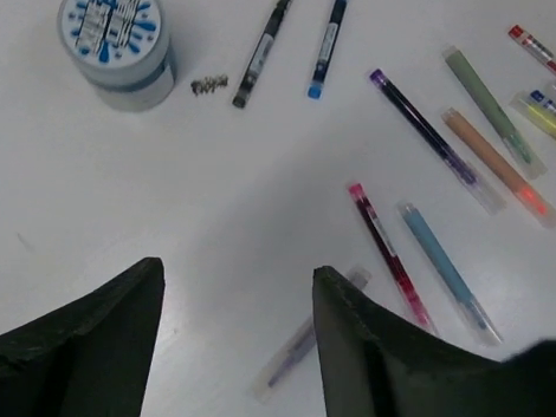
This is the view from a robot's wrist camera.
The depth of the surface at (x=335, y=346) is 10.9 centimeters.
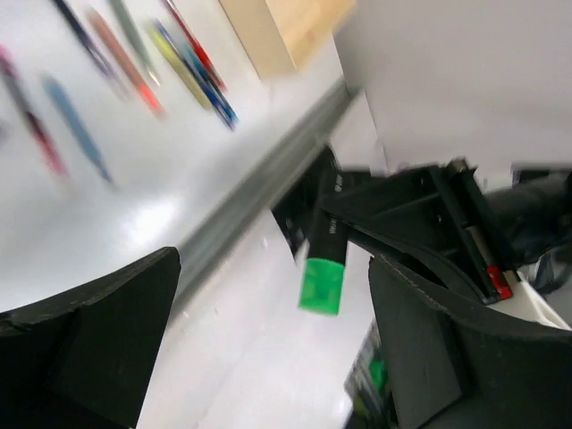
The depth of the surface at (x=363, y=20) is 67.6 centimeters.
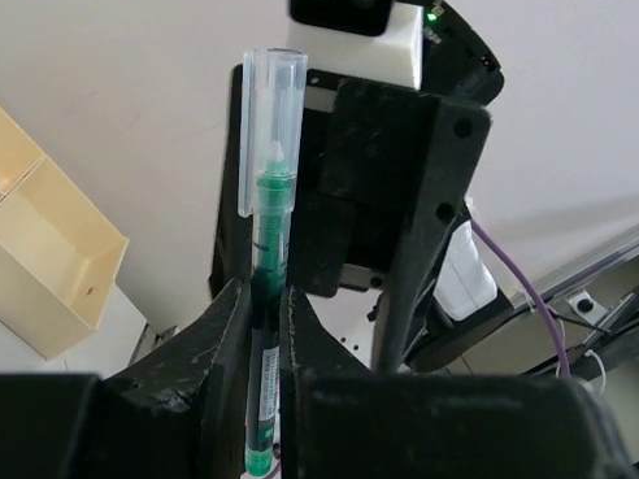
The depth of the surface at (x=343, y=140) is 21.2 centimeters.
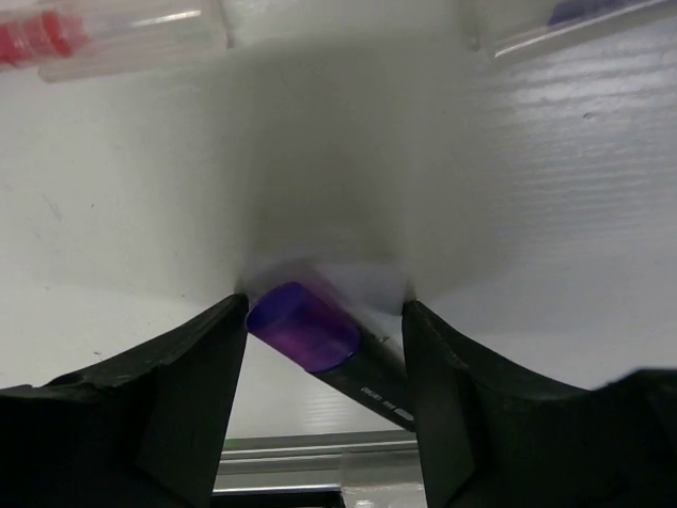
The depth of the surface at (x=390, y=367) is 15.2 centimeters.
